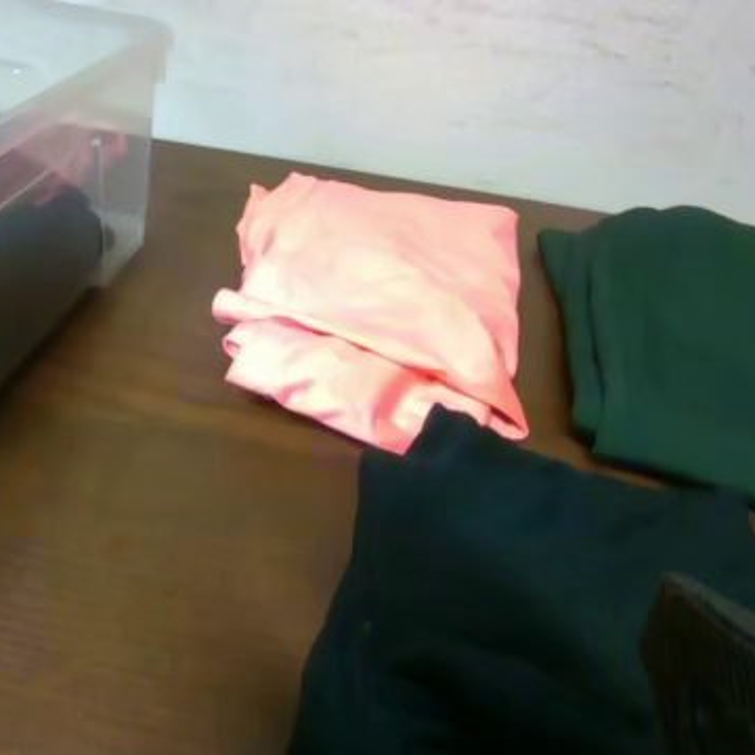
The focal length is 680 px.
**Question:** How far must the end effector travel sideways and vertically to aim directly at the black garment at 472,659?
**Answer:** Right: 5.4 centimeters, down: 10.6 centimeters

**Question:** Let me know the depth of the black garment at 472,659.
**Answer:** 22.2 centimeters

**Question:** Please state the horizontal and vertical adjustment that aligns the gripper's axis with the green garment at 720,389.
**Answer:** Right: 20.6 centimeters, down: 7.6 centimeters

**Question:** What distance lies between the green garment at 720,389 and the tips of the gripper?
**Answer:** 32.2 centimeters

